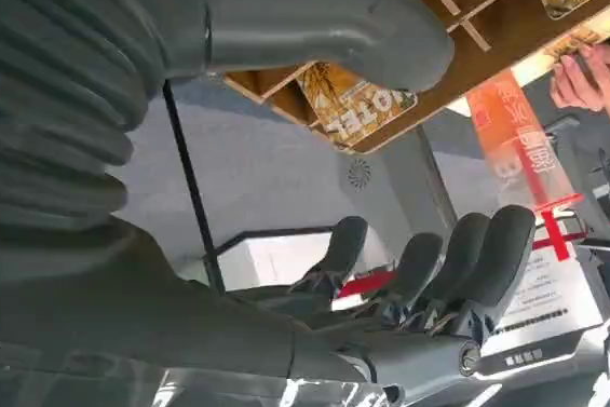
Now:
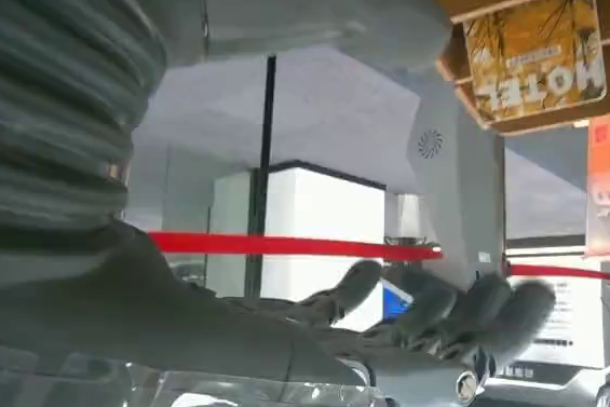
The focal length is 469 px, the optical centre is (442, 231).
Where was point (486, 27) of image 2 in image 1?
[314, 78]
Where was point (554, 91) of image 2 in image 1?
[381, 109]
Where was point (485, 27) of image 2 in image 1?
[313, 78]
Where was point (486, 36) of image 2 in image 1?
[317, 84]
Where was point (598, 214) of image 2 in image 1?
[505, 185]
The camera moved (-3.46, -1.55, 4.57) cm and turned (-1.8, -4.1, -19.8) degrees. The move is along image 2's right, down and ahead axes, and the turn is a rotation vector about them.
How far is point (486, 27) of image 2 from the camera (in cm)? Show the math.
Match in image 1: (314, 78)
Lens distortion: small
With the camera's turn undone = (314, 78) rotated by (1.8, 4.1, 19.8) degrees = (409, 35)
Shift in x = 409 - 486 = -77 px
Pixels from centre = 409 - 442 = -33 px
Depth = (focal length × move right - pixels from centre × move ahead) / shift = (469 × (-3.46) - (-33) × 4.57) / (-77) = (-1622.74 - (-150.81)) / (-77) = -1471.93 / (-77) = 19.1 cm
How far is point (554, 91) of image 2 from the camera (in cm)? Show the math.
Match in image 1: (381, 109)
Lens distortion: small
With the camera's turn undone = (381, 109) rotated by (1.8, 4.1, 19.8) degrees = (461, 86)
Shift in x = 461 - 554 = -93 px
Pixels from centre = 461 - 442 = 19 px
Depth = (focal length × move right - pixels from centre × move ahead) / shift = (469 × (-3.46) - 19 × 4.57) / (-93) = (-1622.74 - 86.83) / (-93) = -1709.57 / (-93) = 18.4 cm
